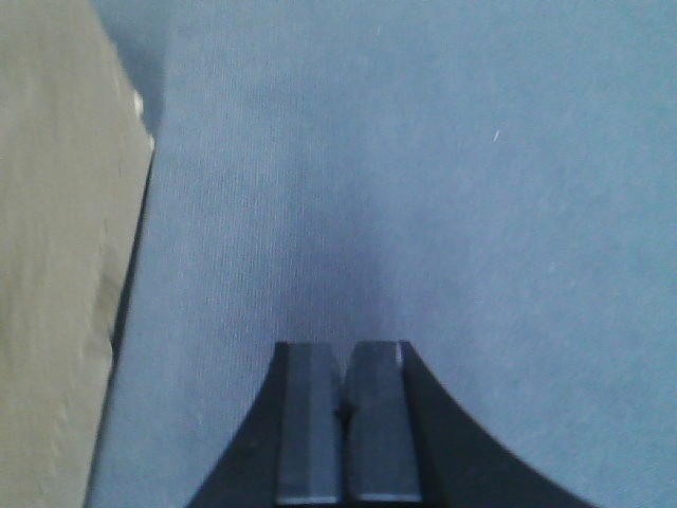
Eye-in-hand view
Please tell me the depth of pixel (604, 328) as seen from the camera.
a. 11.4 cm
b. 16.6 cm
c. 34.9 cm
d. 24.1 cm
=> c
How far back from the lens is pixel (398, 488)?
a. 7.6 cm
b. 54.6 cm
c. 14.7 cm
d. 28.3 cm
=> a
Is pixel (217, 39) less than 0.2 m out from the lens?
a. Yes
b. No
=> b
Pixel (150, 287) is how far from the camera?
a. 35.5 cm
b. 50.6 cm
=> a
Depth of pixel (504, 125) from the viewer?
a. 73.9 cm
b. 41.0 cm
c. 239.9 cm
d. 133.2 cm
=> b
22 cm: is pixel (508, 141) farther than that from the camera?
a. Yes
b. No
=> a
